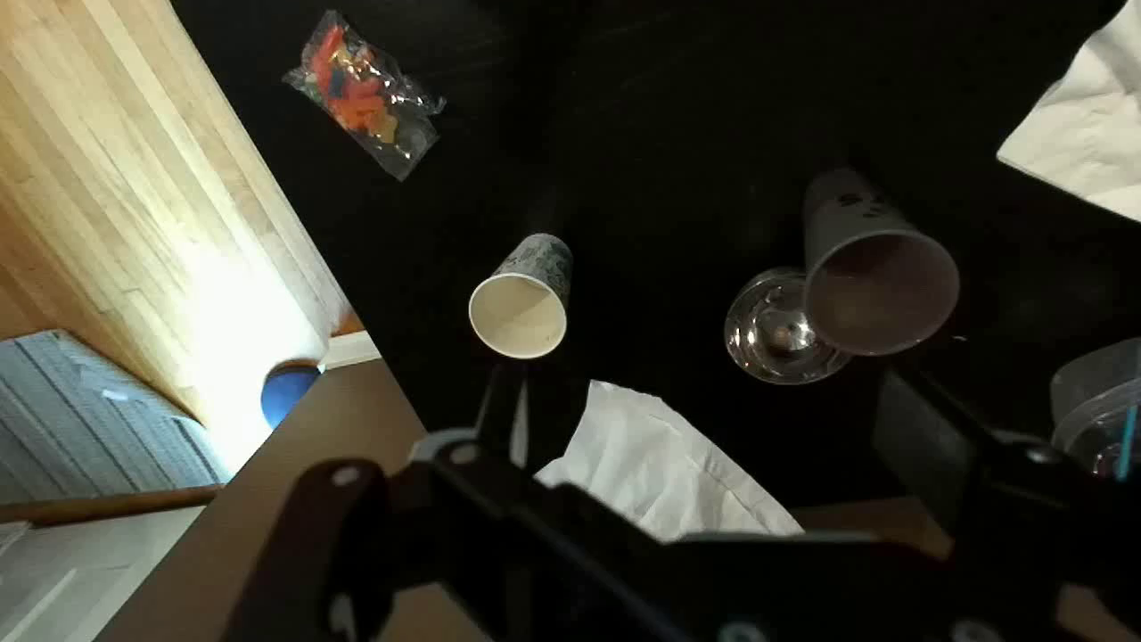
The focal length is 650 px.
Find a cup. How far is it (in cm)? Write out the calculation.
Pixel: (517, 304)
Edges: (488, 345), (572, 260)
Apparent size = sqrt((572 - 488)^2 + (345 - 260)^2) = 120 px
Actual size: about 11.4 cm
Distance = focal length * actual size / apparent size = 650 * 11.4 / 120 = 61.8 cm
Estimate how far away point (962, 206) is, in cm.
57.0
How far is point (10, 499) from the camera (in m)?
2.43
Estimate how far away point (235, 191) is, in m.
1.56
